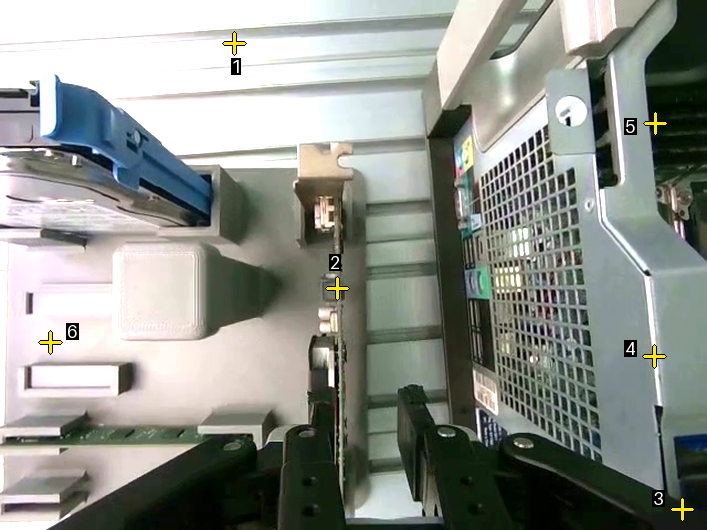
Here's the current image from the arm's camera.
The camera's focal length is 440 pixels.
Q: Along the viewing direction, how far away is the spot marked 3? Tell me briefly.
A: That's 3.0 inches.
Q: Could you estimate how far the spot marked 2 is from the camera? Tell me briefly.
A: Maybe 7.3 inches.
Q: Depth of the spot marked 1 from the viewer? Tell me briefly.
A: The depth is 11.0 inches.
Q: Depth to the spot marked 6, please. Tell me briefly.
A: I'd estimate 10.2 inches.
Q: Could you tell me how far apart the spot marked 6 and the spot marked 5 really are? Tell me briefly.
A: Approximately 15.2 inches.
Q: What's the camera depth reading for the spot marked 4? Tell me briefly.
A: I'd estimate 4.1 inches.
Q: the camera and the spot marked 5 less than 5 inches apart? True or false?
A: false
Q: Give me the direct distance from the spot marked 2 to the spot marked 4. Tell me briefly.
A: My estimate is 4.5 inches.
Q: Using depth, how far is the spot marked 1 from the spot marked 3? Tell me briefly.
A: Best guess: 12.1 inches.
